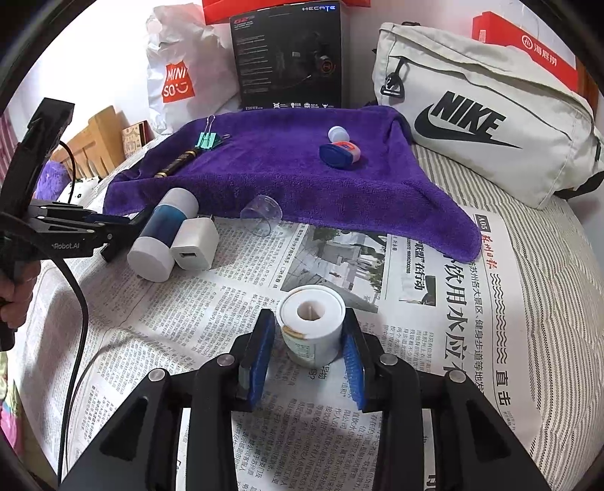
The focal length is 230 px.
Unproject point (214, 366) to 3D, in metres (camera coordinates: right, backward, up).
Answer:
(-0.033, -0.071, -0.039)

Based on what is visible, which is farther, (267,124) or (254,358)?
(267,124)

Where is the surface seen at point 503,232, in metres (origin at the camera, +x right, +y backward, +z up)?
(0.172, -0.149, 0.022)

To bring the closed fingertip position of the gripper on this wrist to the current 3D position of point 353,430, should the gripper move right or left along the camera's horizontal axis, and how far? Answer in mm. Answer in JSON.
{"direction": "right", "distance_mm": 20}

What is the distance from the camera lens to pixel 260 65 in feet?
1.06

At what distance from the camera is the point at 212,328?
0.12 meters

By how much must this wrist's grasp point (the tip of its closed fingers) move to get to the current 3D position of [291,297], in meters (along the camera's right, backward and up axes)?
(-0.008, 0.022, 0.018)

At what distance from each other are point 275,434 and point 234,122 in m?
0.39

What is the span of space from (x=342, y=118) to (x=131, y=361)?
35.1 centimetres

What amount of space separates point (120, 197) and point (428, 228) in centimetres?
31.6

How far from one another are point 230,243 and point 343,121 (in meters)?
0.24

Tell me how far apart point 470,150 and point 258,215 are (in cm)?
26.5

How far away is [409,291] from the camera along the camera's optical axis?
13.4 cm

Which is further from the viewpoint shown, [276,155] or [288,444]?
[276,155]

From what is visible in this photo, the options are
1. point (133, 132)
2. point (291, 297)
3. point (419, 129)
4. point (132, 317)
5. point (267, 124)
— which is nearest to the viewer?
point (291, 297)

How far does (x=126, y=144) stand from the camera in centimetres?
62.1

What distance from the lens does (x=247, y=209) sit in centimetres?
16.8

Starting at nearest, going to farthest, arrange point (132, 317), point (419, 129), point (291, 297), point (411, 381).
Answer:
point (411, 381) → point (291, 297) → point (132, 317) → point (419, 129)

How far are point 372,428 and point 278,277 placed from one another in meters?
0.10

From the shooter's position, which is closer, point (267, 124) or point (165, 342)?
point (165, 342)

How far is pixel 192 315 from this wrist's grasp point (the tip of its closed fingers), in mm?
73

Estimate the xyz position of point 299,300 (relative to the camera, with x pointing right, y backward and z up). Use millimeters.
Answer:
(-3, -105, -20)

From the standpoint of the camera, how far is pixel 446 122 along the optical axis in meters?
0.22

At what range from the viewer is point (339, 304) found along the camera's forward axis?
0.10m

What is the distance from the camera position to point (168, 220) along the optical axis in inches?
5.81

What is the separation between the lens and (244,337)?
9.5 centimetres

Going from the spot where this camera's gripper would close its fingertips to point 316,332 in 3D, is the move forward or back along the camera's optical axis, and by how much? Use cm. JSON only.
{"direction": "back", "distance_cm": 3.7}
